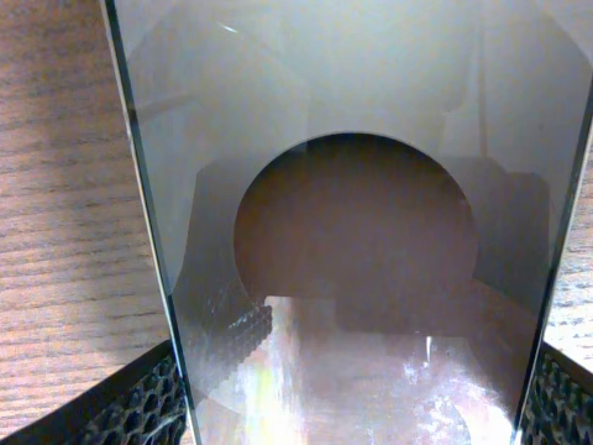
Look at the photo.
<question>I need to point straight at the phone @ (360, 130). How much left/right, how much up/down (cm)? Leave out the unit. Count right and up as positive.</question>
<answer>(0.2, 5.7)</answer>
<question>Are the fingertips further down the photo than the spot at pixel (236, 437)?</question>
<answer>no</answer>
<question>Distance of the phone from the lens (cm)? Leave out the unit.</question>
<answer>6.6</answer>
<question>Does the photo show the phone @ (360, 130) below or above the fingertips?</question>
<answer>above</answer>
